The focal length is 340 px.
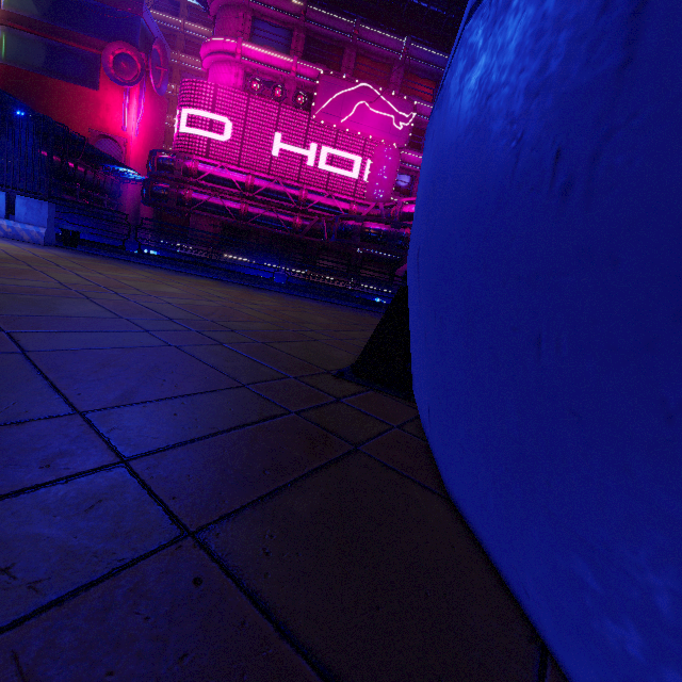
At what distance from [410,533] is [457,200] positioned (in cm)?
113

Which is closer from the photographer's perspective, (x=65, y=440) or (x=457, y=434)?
(x=457, y=434)

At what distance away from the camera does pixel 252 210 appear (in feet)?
105

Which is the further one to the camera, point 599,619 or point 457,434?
point 457,434

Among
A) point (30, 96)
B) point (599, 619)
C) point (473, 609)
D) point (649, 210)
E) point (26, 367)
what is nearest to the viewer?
point (649, 210)

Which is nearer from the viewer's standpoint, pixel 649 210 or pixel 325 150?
pixel 649 210

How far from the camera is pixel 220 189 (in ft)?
107

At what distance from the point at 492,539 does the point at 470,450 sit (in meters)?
0.27

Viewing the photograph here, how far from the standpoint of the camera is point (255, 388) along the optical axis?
86.0 inches

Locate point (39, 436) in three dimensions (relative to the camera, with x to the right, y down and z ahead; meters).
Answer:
(-1.12, 0.35, 1.26)

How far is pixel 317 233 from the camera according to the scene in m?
32.9

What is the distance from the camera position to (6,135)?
757cm

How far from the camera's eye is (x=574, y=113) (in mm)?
625

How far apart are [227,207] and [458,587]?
35.0 m

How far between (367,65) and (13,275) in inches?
1596

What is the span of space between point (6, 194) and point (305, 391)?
9835 mm

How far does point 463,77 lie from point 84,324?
301 cm

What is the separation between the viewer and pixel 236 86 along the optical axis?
32406mm

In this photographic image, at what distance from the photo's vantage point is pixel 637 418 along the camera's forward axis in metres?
0.54

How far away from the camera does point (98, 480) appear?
111 cm

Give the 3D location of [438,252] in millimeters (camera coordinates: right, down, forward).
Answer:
(341, -311, 1191)

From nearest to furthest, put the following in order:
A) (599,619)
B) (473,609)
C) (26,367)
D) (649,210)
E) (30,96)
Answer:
(649,210) → (599,619) → (473,609) → (26,367) → (30,96)

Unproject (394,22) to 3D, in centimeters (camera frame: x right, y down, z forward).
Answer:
(613, -3626, 3888)
